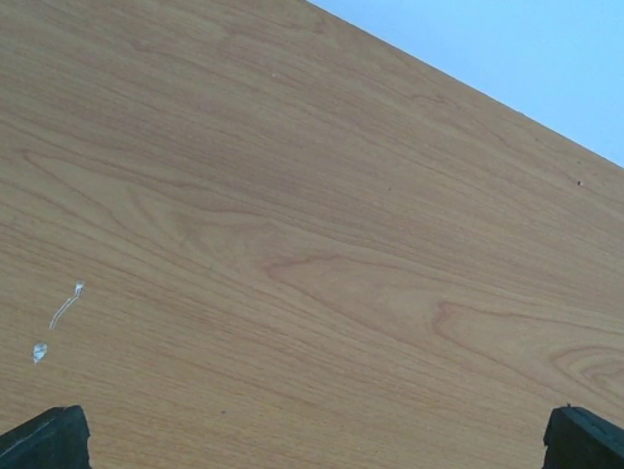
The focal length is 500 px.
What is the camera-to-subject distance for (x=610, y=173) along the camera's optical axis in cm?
42.4

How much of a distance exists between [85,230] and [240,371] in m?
0.104

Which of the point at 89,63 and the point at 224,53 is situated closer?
the point at 89,63

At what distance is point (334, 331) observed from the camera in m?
0.269

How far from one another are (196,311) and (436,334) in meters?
0.142

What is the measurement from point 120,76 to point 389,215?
0.592 ft

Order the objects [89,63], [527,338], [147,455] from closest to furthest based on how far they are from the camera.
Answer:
[147,455] → [89,63] → [527,338]

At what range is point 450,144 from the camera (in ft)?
1.195

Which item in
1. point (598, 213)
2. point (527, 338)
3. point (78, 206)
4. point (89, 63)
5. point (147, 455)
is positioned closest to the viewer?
point (147, 455)

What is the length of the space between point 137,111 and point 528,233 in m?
0.275

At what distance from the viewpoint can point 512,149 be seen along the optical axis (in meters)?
0.388

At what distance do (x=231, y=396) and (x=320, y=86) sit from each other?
0.212m

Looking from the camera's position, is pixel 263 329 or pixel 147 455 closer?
pixel 147 455

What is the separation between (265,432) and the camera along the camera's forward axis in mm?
234

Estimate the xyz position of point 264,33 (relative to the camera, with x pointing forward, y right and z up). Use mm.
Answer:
(342, -32, 136)

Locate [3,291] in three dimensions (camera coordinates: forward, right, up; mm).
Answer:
(219, -139, -26)

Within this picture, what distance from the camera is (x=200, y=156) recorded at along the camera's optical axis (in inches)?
11.22

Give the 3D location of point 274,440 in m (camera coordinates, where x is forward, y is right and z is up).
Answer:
(0.234, -0.018, -0.100)

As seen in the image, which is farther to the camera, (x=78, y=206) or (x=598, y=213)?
(x=598, y=213)

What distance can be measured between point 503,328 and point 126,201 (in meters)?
0.239

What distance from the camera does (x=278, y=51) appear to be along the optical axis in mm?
341

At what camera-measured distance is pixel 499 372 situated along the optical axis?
0.298 m

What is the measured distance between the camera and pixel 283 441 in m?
0.235
